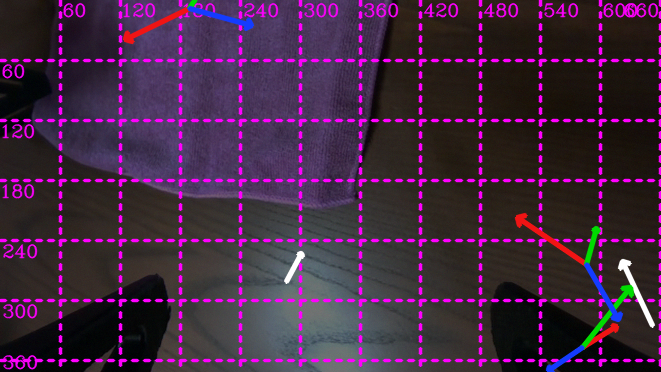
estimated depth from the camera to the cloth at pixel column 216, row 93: 250 mm
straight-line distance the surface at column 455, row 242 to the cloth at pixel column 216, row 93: 196 mm
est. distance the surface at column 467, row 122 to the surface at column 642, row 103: 82 mm
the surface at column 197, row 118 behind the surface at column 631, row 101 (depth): 87 mm
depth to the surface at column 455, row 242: 196 mm
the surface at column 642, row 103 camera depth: 166 mm
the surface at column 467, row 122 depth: 194 mm
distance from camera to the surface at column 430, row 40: 200 mm
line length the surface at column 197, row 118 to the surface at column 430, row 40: 174 mm
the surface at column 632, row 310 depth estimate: 169 mm
